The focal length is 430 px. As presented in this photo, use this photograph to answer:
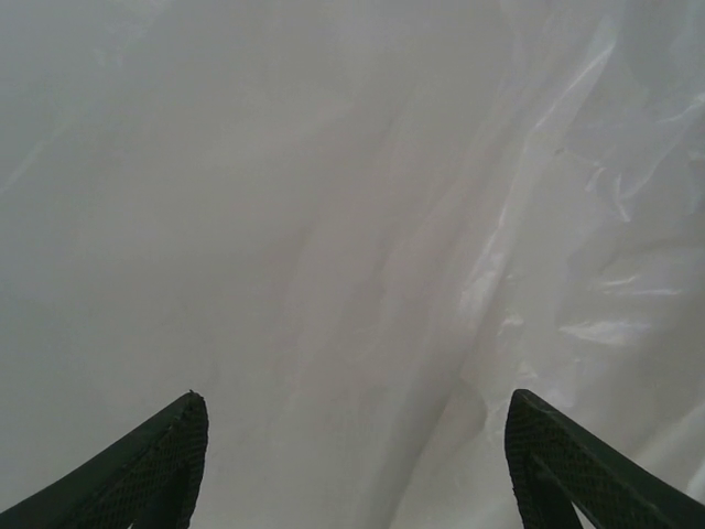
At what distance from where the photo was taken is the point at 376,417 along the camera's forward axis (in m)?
0.183

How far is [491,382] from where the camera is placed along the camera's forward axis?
0.187 metres

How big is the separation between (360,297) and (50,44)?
0.693 ft

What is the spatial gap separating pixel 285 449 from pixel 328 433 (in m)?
0.019

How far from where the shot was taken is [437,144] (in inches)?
8.36

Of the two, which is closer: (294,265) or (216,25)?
(294,265)

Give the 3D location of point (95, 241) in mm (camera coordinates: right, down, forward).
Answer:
(-120, -11, 200)

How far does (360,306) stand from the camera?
19.4 centimetres

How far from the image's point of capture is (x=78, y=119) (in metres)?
0.215

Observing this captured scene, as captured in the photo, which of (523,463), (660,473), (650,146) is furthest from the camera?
(650,146)

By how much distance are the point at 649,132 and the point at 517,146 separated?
0.069 metres

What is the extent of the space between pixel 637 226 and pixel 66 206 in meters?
0.273

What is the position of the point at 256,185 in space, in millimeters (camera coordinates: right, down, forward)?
(-45, -39, 206)

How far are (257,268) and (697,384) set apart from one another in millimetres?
202

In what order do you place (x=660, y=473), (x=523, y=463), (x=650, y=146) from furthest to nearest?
(x=650, y=146)
(x=660, y=473)
(x=523, y=463)

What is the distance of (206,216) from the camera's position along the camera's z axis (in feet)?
0.665

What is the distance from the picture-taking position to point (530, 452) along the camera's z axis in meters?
0.084

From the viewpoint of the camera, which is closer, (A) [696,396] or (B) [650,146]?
(A) [696,396]

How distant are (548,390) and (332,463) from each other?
98 mm

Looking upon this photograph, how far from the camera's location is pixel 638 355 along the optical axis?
0.190 metres

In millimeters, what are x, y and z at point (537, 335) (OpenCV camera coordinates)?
(83, 31, 192)

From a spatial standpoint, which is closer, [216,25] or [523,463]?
[523,463]

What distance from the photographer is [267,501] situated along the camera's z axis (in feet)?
0.573
